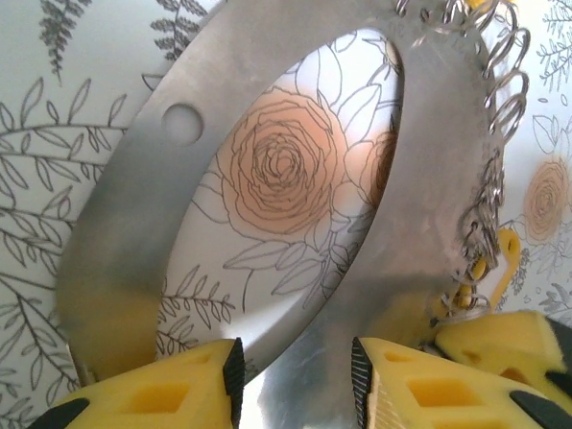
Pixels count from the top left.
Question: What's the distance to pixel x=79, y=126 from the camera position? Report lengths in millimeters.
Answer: Maybe 76 mm.

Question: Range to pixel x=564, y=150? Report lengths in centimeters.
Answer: About 17.8 cm.

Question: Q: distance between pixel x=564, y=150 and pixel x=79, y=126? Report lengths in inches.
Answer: Close to 8.1 in.

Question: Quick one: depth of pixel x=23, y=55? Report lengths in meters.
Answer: Estimated at 0.070 m.

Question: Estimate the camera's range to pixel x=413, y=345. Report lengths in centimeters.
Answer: Approximately 13.8 cm.

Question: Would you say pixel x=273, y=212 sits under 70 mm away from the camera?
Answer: No

